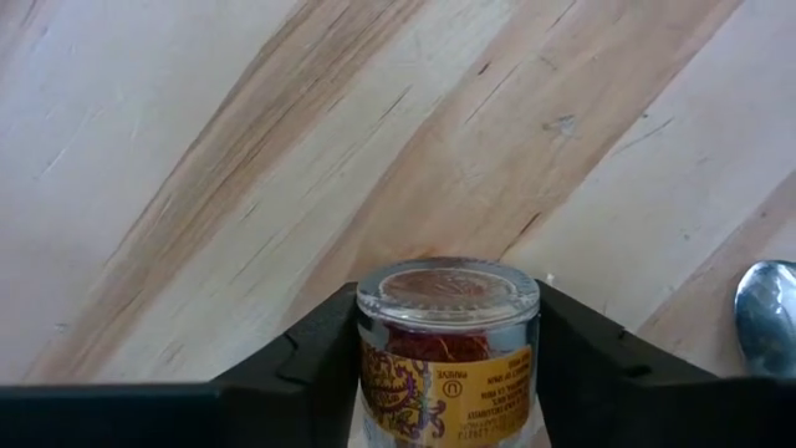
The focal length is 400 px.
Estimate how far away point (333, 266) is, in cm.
11.2
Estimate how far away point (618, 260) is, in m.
0.113
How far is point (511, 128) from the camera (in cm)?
10.5
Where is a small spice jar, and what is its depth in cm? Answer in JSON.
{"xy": [449, 316], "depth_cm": 7.7}
